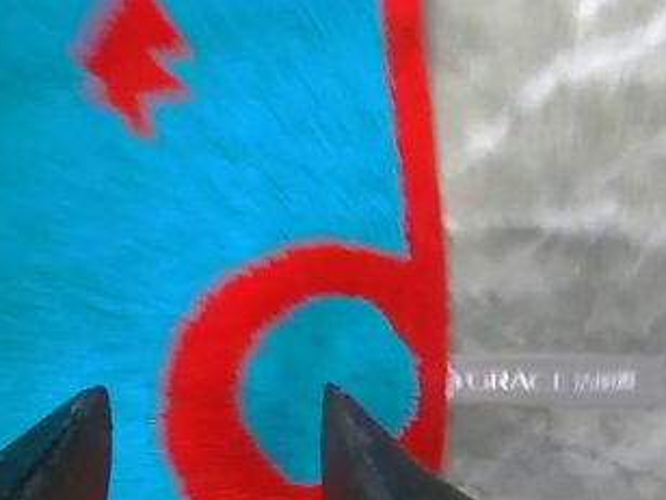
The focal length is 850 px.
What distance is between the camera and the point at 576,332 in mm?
206

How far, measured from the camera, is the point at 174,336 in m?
0.201

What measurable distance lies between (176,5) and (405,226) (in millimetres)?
73

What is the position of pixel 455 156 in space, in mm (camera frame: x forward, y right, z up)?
(201, 27, 21)

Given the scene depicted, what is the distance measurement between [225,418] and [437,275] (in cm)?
6.1

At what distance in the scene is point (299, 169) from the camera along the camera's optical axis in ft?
0.653

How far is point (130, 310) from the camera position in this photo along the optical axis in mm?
200

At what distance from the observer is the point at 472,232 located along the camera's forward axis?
203mm

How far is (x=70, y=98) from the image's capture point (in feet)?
0.643

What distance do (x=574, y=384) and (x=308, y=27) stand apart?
104 millimetres

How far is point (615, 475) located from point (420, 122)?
97 millimetres

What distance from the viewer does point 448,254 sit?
0.204 metres

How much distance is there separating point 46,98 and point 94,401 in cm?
9.1

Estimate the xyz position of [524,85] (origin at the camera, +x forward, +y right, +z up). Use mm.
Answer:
(199, 42, 36)

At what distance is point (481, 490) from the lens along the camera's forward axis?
0.212m

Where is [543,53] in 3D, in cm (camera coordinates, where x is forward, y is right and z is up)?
(19.8, 4.6, 4.3)

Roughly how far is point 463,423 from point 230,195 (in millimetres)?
79

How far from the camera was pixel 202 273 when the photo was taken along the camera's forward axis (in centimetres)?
20.1
